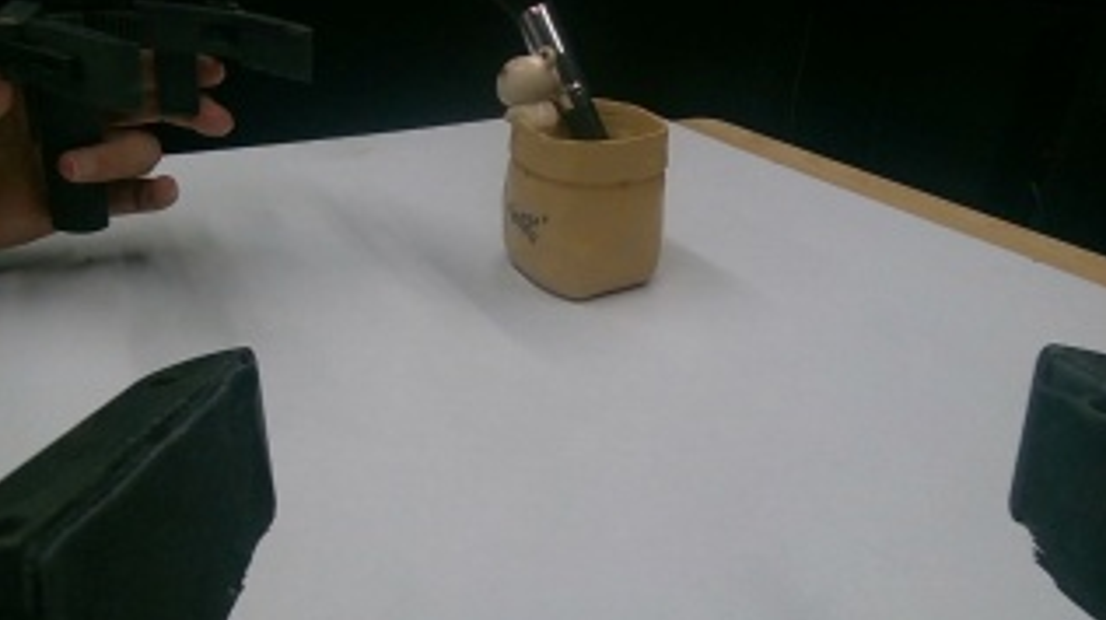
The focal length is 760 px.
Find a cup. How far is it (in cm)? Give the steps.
Position in the image: (582, 187)
Opposite edges: (506, 194), (663, 204)
Size in the image = √((663 − 506)² + (204 − 194)²) = 157 px
Physical size ≈ 7.5 cm
Distance = focal length × physical size / size in the image = 760 × 7.5 / 157 = 36.3 cm
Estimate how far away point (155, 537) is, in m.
0.07
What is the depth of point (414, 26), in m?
1.05
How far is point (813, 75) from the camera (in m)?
1.50
